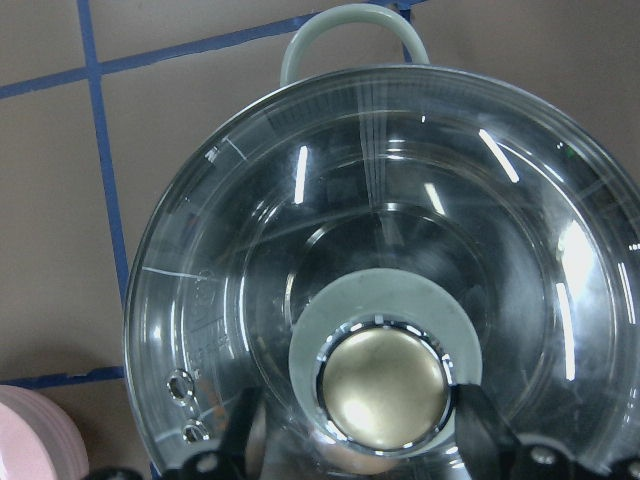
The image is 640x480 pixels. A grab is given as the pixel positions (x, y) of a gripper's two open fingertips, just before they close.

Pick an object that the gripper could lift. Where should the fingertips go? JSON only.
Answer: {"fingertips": [[277, 306], [506, 395]]}

